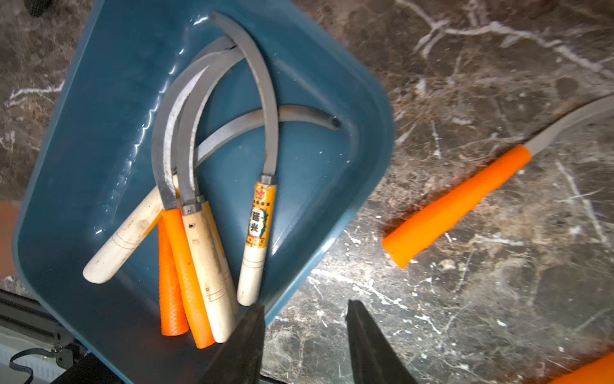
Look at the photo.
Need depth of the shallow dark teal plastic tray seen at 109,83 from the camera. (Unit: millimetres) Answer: 195 millimetres
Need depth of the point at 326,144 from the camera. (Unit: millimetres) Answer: 216 millimetres
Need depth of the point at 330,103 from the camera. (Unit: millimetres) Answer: 202 millimetres
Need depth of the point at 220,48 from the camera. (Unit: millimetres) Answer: 213 millimetres
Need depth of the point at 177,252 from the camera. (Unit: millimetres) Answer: 212 millimetres
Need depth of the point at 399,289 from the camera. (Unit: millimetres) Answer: 228 millimetres
